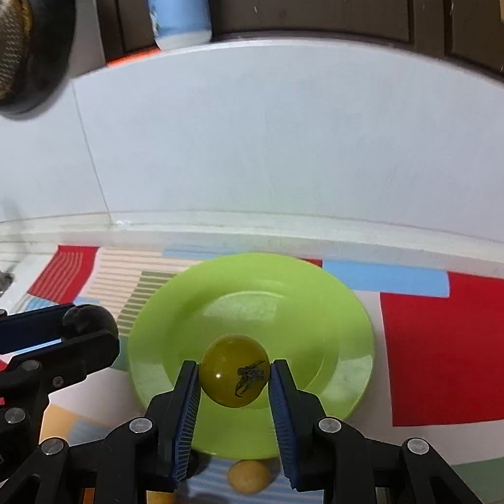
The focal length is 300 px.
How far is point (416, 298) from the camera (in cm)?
28.5
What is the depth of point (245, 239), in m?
0.335
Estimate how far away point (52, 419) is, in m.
0.223
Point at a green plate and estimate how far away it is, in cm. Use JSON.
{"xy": [307, 319], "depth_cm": 27.8}
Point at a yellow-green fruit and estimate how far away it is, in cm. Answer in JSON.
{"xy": [233, 367], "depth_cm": 10.6}
